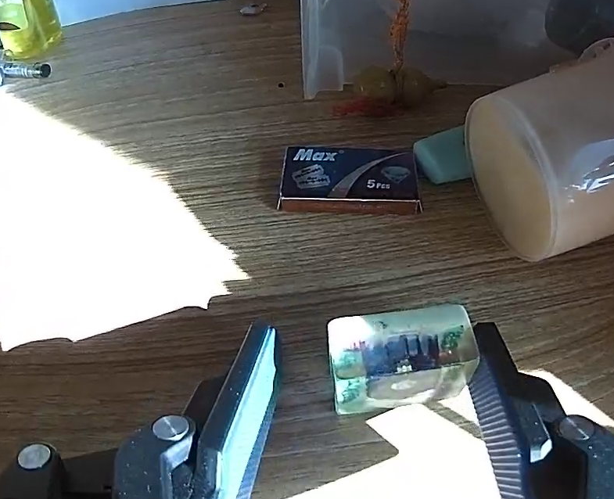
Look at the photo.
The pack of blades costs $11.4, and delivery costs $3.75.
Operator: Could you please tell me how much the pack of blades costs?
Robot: The pack of blades costs $11.4.
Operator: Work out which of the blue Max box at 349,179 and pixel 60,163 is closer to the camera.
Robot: It's the blue Max box at 349,179.
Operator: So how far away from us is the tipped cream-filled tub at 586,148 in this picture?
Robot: The depth is 0.110m.
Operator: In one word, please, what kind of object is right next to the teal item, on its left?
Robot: Box
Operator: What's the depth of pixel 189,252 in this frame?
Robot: It's about 0.159m away.
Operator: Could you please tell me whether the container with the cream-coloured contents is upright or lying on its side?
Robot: It is lying on its side.
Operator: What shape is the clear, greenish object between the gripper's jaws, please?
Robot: A rectangular block
